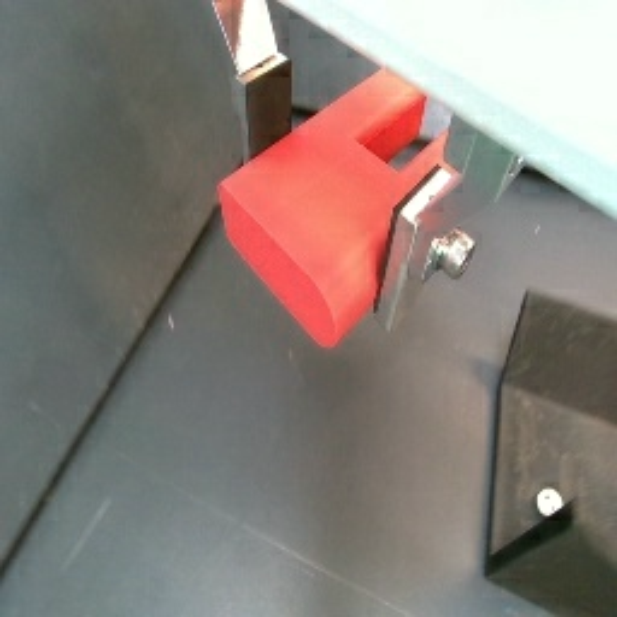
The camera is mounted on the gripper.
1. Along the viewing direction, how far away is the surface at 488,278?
around 9.8 inches
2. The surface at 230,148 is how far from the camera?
around 11.5 inches
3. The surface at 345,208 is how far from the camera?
around 5.6 inches
